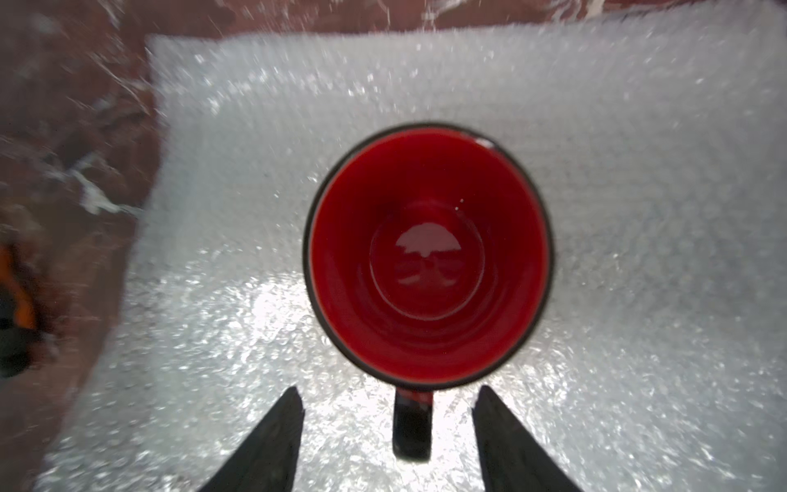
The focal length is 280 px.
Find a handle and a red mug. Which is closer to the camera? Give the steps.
Handle: at (411, 427), depth: about 10.2 cm
Red mug: at (428, 255), depth: about 17.6 cm
Comparison: 10.2 < 17.6
Closer to the camera: handle
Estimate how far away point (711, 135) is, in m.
0.163
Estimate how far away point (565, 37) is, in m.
0.183
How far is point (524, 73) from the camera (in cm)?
18.4
